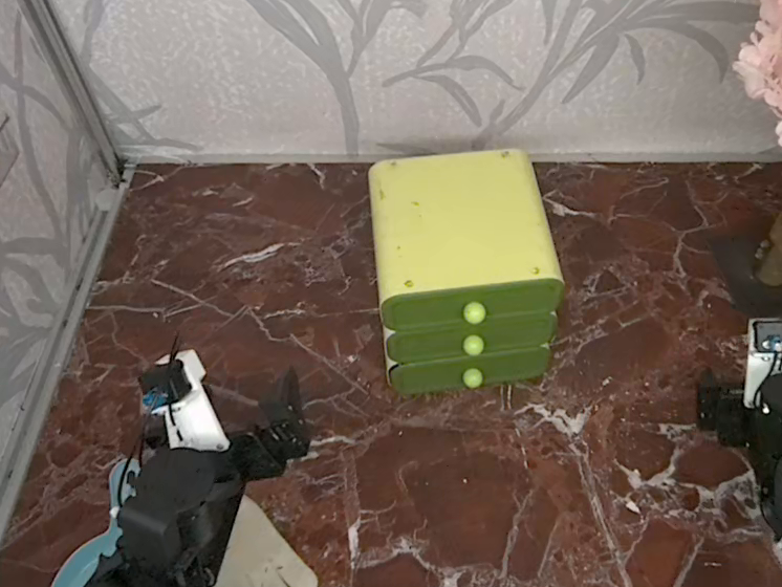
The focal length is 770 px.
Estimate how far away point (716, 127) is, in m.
1.238
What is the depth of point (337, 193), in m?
1.192
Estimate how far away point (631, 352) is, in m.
1.021
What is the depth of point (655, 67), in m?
1.150
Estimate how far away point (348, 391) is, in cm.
97.9
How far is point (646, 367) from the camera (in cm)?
100.8
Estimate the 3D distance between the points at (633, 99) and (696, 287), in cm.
30.9
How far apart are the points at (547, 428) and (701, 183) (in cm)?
49.7
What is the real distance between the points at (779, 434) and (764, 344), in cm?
11.4
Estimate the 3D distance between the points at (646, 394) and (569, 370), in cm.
10.0
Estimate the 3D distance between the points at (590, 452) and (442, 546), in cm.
20.9
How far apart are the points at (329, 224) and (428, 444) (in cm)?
38.1
